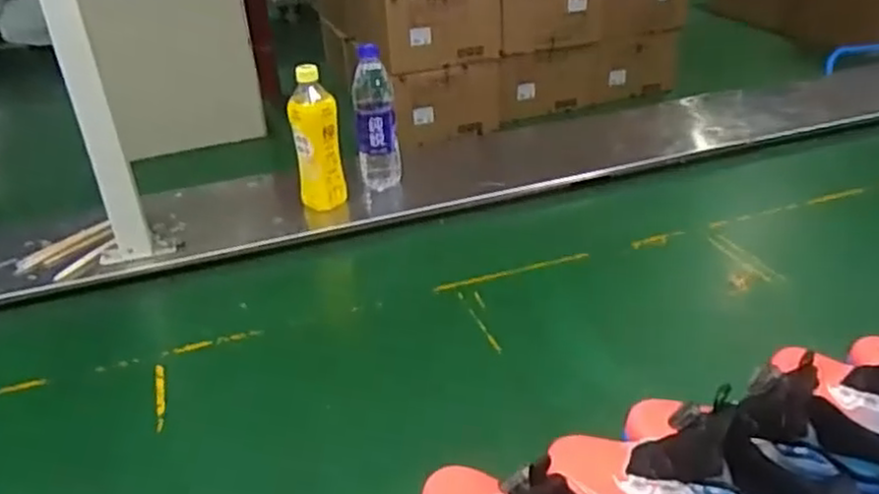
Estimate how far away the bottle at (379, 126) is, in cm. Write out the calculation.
Endpoints: (365, 42), (382, 192)
True span ≈ 24.2 cm
Span in the image = √((382 - 365)² + (192 - 42)²) = 151 px
Focal length ≈ 710 px
Depth = focal length · true span / span in the image = 710 · 24.2 / 151 = 113.8 cm
